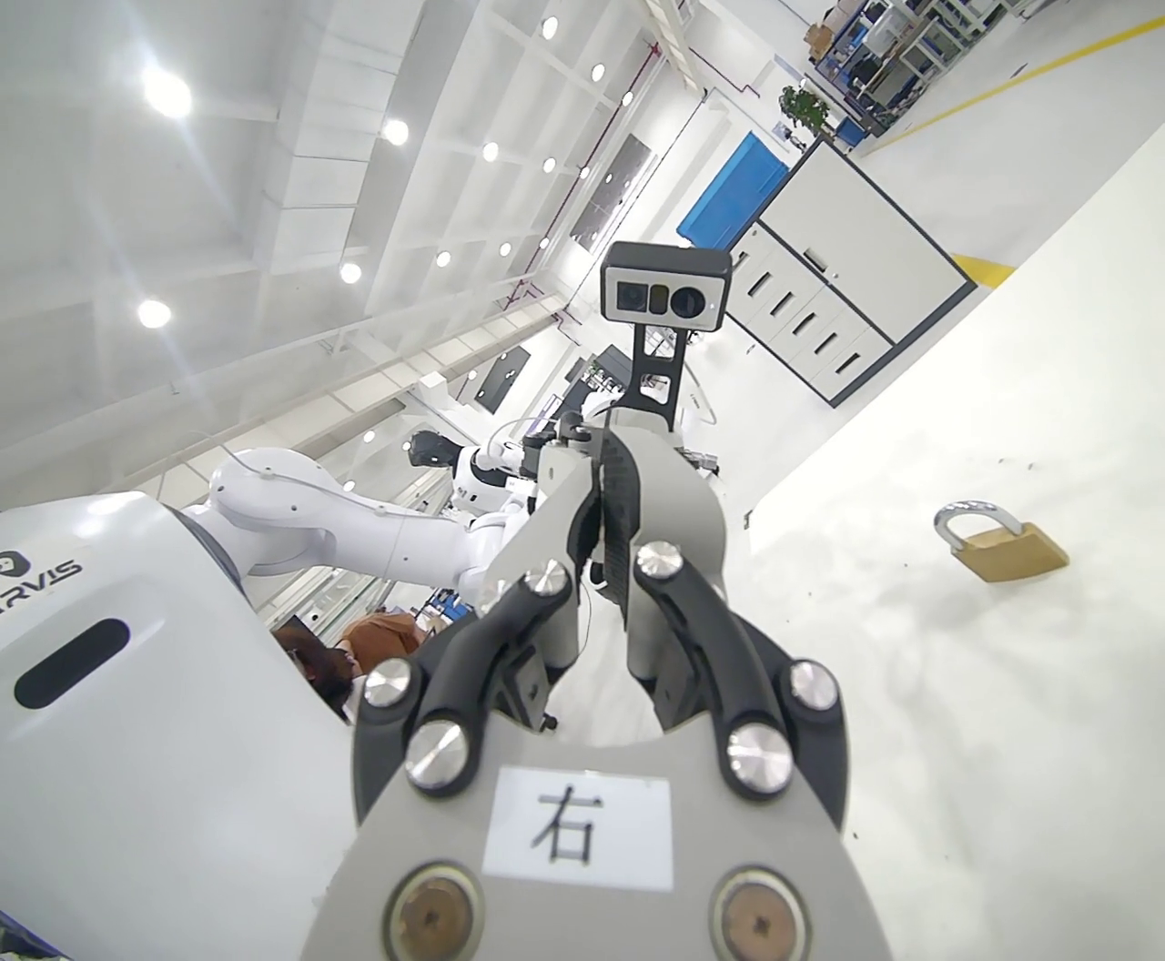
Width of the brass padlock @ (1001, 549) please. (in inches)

~2.5 inches.

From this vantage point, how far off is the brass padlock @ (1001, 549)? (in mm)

~226 millimeters.

